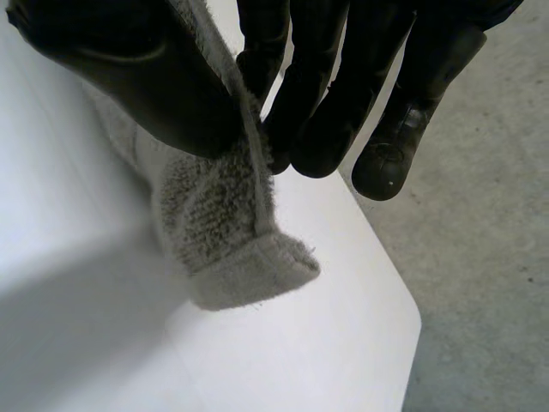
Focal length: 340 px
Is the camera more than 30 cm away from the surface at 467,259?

Yes

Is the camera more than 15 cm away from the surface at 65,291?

Yes

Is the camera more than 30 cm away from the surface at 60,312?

No

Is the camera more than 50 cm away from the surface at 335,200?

Yes

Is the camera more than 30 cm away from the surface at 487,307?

Yes

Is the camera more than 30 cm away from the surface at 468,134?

Yes

